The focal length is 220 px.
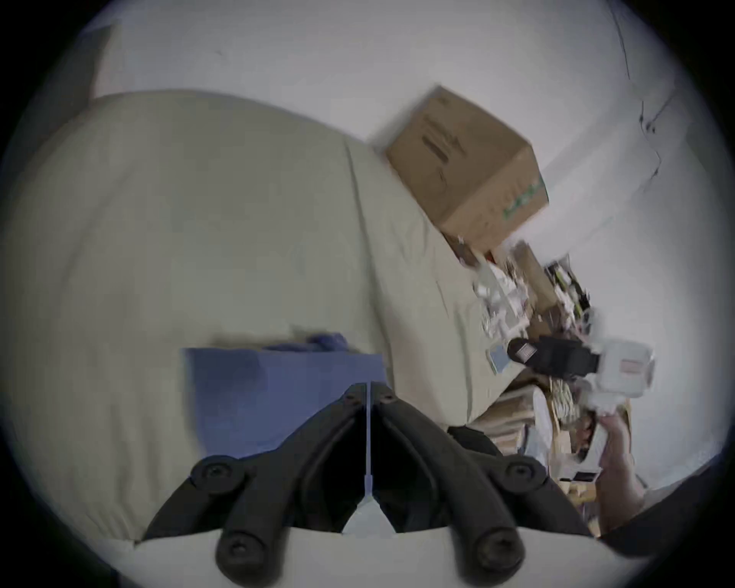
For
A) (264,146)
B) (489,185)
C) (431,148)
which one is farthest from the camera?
(431,148)

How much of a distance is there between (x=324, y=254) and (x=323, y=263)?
0.020 metres

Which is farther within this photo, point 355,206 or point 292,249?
point 355,206

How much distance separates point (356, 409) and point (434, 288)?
518 millimetres

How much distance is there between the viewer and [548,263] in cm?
190.3

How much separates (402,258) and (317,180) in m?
0.294

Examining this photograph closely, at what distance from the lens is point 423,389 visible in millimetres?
355

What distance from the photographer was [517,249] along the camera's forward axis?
1.555 meters

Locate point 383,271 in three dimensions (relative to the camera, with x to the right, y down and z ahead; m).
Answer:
(0.034, -0.049, 0.456)

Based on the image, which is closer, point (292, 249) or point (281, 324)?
point (281, 324)

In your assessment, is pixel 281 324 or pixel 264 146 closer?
pixel 281 324

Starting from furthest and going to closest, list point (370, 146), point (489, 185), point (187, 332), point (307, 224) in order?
point (370, 146) → point (489, 185) → point (307, 224) → point (187, 332)

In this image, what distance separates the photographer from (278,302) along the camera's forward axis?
0.276 m

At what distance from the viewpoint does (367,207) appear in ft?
1.859

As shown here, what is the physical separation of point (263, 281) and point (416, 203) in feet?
2.611

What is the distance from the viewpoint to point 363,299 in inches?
14.77

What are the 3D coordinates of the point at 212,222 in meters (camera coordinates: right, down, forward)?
(-0.233, -0.108, 0.262)

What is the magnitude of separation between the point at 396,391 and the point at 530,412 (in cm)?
99.9

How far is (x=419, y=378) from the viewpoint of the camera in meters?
0.362

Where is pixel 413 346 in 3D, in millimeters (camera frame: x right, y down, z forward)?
(86, 97, 396)

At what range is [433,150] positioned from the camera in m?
0.801

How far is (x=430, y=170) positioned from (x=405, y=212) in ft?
0.978

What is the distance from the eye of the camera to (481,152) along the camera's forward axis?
24.96 inches
